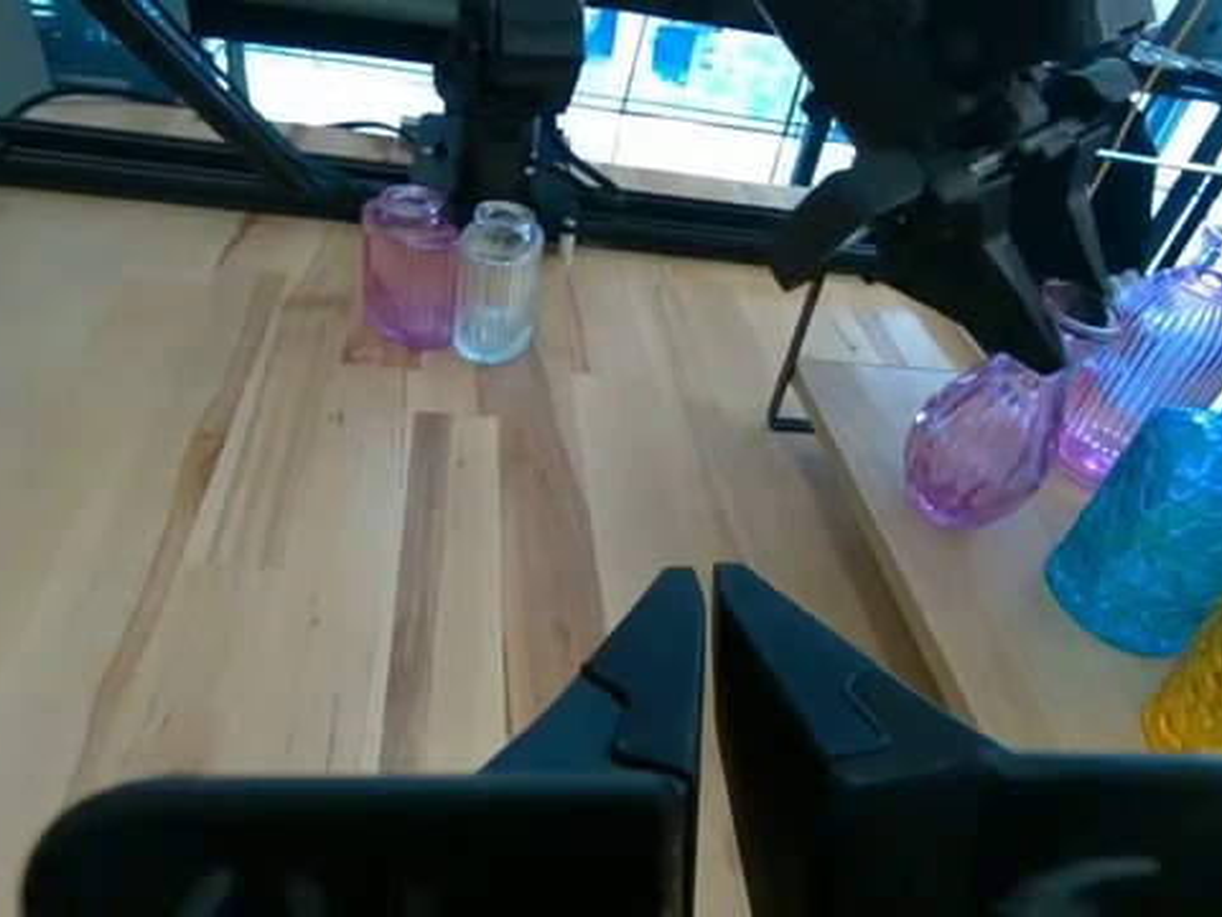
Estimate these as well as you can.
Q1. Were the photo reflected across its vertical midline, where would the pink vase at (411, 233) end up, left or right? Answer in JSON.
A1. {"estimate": "right"}

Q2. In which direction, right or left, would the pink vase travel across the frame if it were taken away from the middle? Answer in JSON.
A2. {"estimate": "left"}

